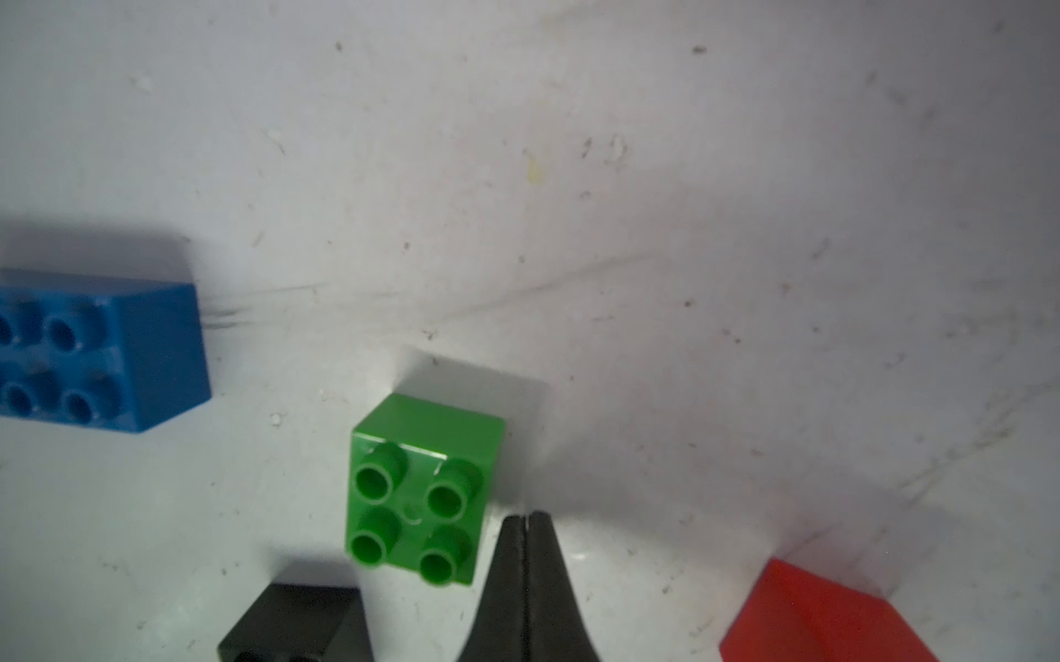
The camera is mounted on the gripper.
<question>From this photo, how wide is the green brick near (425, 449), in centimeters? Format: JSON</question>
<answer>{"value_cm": 3.0}</answer>
